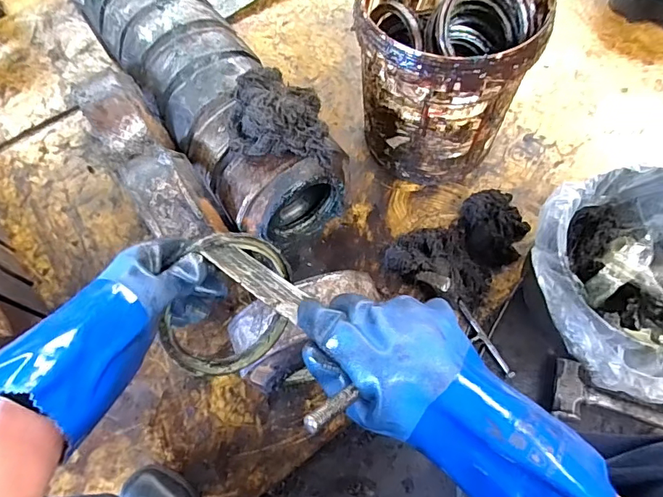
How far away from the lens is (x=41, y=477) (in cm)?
32.3

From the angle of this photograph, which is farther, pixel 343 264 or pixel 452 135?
pixel 343 264

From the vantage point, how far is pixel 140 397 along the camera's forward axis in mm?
824

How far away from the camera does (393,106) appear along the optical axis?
0.79m

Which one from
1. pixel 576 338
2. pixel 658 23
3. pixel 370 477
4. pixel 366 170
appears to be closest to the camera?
pixel 576 338

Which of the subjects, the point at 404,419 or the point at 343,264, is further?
the point at 343,264

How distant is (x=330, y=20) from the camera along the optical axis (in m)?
1.17

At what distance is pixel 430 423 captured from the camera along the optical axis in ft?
0.93

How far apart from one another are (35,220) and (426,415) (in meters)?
1.04

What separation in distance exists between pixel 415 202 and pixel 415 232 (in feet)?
0.24

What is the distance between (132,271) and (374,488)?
562mm

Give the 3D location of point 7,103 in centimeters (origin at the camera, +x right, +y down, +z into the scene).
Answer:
(-82.3, -36.8, 116.0)

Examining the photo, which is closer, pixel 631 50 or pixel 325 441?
pixel 325 441

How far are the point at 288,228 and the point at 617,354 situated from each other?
0.57 meters

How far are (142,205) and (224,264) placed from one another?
1.102ft

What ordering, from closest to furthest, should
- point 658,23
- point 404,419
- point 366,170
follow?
point 404,419 < point 366,170 < point 658,23

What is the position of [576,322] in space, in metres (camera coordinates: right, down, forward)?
(0.369, 0.111, 0.676)

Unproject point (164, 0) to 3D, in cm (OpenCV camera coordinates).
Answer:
(-32.7, -48.7, 89.5)

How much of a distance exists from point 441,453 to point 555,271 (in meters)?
0.51

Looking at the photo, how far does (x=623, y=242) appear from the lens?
0.78m

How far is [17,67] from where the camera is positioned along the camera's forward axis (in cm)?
121.5

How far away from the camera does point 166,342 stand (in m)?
0.47

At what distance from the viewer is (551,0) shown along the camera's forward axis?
69.4 cm
